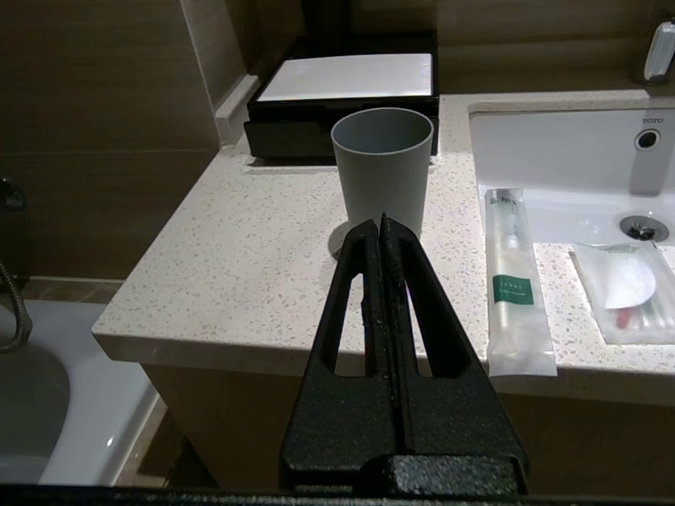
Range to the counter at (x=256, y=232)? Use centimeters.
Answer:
It's 44.7 cm away.
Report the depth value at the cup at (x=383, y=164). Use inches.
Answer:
It's roughly 12.9 in from the lens.
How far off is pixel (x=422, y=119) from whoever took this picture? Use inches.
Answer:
That's 14.0 in.
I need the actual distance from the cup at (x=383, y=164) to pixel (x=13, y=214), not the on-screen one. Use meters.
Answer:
Around 0.698 m.
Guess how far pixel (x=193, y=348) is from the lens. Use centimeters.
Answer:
The camera is 35.6 cm from pixel (x=193, y=348).
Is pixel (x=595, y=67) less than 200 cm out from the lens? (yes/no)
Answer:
Yes.
